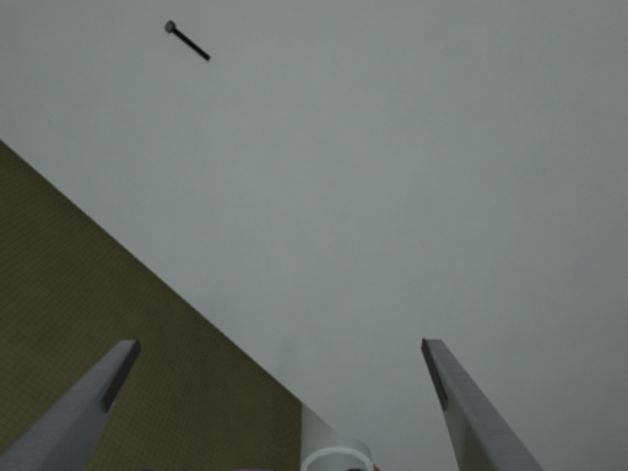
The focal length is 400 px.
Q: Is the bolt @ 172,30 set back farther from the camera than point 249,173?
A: No
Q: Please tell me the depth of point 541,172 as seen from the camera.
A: 13.9 inches
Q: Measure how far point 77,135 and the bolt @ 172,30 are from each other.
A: 4.8 inches
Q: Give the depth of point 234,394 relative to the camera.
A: 35.3 inches
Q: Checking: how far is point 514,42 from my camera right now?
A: 12.2 inches
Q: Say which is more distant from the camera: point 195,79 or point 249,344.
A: Point 249,344
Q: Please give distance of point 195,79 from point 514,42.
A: 9.9 inches
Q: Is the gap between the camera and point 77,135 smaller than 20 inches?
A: Yes
